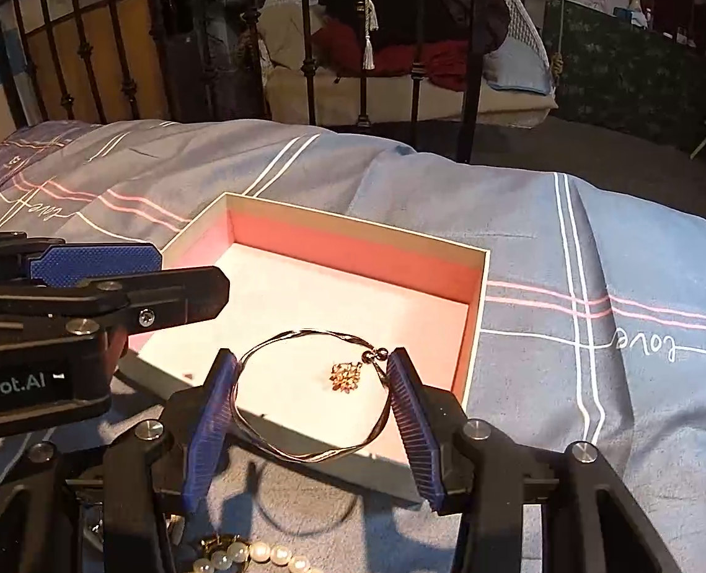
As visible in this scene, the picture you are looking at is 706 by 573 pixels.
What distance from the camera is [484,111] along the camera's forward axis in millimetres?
1140

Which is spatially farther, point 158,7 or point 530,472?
point 158,7

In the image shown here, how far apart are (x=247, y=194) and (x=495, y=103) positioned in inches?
43.16

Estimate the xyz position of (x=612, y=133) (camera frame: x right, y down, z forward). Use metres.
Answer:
(1.639, -0.889, 1.823)

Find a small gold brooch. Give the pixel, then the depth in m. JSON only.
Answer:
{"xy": [343, 378], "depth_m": 0.217}

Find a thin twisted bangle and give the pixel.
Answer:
[248, 416]

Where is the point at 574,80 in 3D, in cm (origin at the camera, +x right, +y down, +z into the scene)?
(132.1, -113.5, 169.7)

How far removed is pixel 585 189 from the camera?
36.3 cm

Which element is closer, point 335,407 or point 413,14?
point 335,407

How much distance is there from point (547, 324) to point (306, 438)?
18.9 centimetres

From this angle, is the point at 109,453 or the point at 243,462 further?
the point at 243,462

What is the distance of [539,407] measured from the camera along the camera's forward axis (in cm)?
20.2

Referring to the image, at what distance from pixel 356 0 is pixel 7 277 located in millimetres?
1472

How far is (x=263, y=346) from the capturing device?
0.769 feet

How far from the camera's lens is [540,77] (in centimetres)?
109.5

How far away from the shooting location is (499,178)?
0.376m

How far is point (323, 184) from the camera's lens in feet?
1.181

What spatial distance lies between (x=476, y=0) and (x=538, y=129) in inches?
55.47

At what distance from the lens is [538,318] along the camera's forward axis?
252mm
